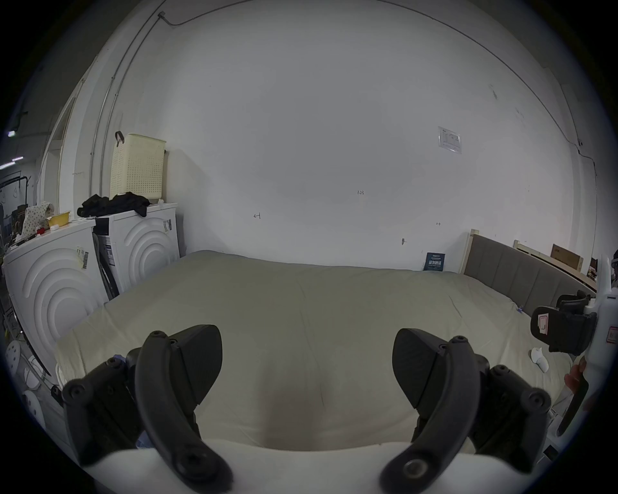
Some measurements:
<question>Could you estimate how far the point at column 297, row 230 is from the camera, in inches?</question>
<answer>45.3 inches or so.</answer>
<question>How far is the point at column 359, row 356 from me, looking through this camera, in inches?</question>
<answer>The depth is 17.3 inches.</answer>
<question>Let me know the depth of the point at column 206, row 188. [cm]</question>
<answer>111.5 centimetres or so.</answer>
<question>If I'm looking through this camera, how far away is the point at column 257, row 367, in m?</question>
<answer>The depth is 0.381 metres.</answer>
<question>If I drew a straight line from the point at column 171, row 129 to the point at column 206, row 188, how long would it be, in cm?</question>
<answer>~67.4 centimetres</answer>
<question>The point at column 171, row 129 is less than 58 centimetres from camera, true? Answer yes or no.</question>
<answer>No</answer>
